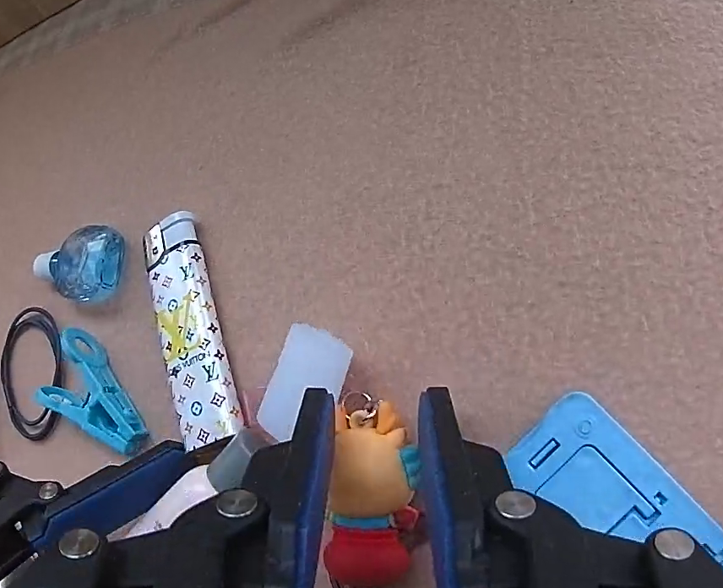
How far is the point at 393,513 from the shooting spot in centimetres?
11.7

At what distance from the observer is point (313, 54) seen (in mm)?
174

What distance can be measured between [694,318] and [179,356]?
0.145 m

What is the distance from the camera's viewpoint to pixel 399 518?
0.390 feet

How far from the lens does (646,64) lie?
128 mm

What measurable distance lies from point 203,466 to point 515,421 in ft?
0.282

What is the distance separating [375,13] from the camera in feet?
0.552

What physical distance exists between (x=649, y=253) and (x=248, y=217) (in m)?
0.121

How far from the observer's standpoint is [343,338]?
0.471 ft

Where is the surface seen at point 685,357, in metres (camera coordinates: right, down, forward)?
(0.079, 0.017, 0.109)

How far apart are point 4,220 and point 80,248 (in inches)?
4.16

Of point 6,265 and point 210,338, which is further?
point 6,265

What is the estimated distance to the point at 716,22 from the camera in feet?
0.396

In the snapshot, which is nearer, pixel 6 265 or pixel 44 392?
pixel 44 392

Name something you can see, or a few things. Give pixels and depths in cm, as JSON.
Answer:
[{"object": "orange toy", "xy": [373, 497], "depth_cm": 11.3}, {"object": "blue stand", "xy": [627, 497], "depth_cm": 10.2}]

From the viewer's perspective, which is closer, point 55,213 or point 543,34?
point 543,34

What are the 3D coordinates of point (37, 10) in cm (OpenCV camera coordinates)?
(-23.7, -20.0, 27.9)

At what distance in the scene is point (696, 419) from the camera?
0.342 ft
